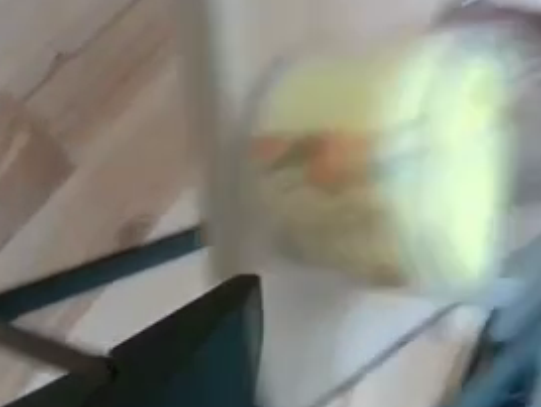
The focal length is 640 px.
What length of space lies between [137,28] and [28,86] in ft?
0.183

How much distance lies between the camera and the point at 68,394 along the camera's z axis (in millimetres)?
70

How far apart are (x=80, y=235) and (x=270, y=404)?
163 mm

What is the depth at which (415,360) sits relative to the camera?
18.92 inches

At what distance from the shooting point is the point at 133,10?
286 mm

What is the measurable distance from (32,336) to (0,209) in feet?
0.194

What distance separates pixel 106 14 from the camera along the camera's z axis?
27.7 centimetres

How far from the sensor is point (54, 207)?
10.46 inches

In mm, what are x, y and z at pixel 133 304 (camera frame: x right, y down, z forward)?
(-58, 44, 293)

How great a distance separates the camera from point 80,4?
0.268m

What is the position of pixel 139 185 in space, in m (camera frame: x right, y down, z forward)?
(-0.056, -0.008, 0.293)

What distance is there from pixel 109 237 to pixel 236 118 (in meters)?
0.176

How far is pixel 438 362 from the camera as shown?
0.508 metres

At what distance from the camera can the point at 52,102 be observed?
0.861ft

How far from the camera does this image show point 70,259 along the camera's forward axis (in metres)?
0.272

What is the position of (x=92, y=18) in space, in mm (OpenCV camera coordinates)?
(-70, -74, 272)
